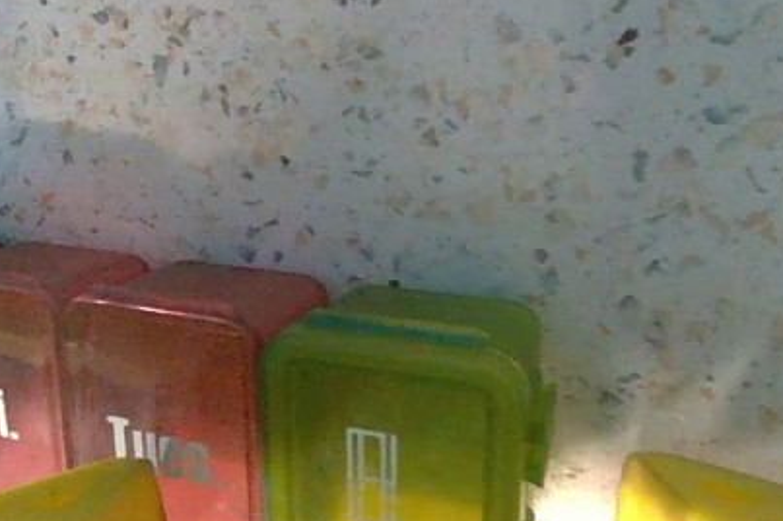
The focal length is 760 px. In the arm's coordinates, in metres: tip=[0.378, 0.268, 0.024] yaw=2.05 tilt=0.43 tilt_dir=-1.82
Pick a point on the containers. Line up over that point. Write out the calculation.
Containers: at (170, 416)
Spot straight below the gripper: (387, 492)
Error right in the picture ≈ -0.024 m
Error up in the picture ≈ 0.010 m
Picture right, in the arm's axes = (cos(yaw), sin(yaw)) = (cos(2.05), sin(2.05)) = (-0.461, 0.887)
Picture up, in the arm's axes = (-sin(yaw), cos(yaw)) = (-0.887, -0.461)
Move = error right × picture right + error up × picture up = -0.024 × (-0.461, 0.887) + 0.010 × (-0.887, -0.461) = (0.002, -0.026) m
Target = tip + move = (0.378, 0.268) + (0.002, -0.026) = (0.380, 0.242) m
Length of the move = √(0.002² + (-0.026)²) = 0.026 m
Lined up before the move (within 0.02 m)? 0.026 ≥ 0.02, so no
